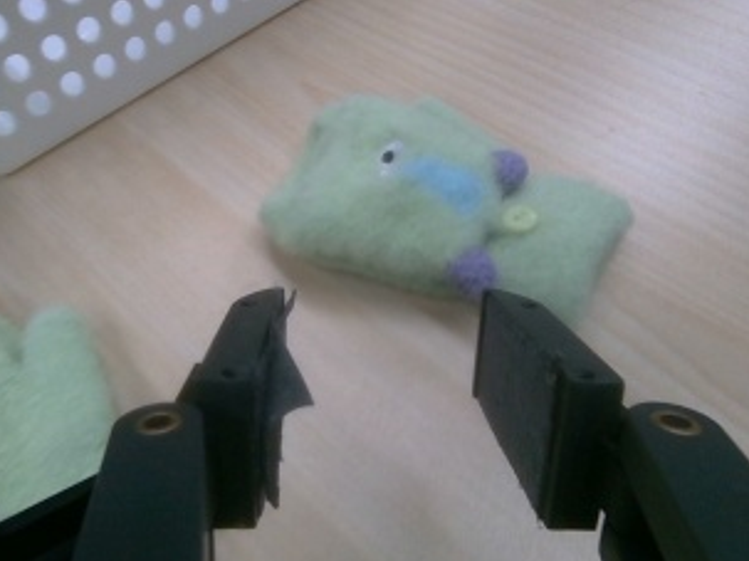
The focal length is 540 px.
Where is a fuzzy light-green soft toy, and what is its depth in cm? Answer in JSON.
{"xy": [409, 203], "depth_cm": 16.1}
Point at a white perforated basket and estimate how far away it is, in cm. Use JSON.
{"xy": [23, 65], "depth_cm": 19.0}
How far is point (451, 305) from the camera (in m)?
0.173
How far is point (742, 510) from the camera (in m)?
0.053
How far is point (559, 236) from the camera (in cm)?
16.2
